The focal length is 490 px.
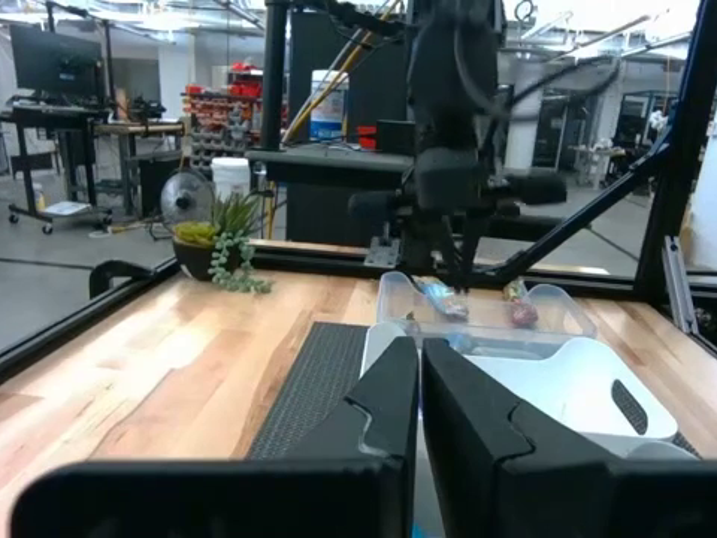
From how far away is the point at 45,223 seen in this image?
148.80 inches

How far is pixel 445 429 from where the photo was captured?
0.079 meters

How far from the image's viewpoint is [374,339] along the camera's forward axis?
0.385 metres

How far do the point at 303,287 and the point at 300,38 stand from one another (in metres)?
0.906

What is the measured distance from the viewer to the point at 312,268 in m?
0.807

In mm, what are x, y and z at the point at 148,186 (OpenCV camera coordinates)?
(-1598, -632, 3741)

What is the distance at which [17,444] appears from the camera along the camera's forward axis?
0.387 meters

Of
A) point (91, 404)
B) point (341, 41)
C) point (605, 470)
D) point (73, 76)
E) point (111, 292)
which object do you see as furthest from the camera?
point (73, 76)

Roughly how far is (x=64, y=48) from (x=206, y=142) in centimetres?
120.4

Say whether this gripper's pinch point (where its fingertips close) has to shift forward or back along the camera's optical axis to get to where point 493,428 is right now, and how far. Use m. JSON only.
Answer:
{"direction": "back", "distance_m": 0.044}

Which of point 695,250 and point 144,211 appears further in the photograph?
point 144,211

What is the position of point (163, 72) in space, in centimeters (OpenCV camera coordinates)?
(-180.2, -181.9, 453.6)

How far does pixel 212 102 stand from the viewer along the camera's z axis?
4.201m

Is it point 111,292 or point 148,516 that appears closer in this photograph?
point 148,516

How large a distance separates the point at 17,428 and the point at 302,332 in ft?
0.942

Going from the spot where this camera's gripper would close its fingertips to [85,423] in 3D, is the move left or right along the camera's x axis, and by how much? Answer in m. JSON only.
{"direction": "left", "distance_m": 0.246}

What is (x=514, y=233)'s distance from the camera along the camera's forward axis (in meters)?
0.882

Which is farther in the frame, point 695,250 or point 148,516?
point 695,250

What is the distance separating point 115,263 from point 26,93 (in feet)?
12.024

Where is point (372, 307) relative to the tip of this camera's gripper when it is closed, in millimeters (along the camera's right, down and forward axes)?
(6, 32, 557)

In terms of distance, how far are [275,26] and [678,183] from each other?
0.861 meters

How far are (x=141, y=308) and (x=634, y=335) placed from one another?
66.4cm

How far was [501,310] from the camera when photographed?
24.87 inches

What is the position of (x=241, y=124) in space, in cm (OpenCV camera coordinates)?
(-101.1, -124.7, 422.9)

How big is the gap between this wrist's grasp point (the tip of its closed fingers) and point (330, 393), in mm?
365

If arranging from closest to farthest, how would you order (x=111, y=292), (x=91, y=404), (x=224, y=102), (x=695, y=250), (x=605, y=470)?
(x=605, y=470) → (x=91, y=404) → (x=111, y=292) → (x=695, y=250) → (x=224, y=102)

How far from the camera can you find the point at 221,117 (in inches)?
165.95
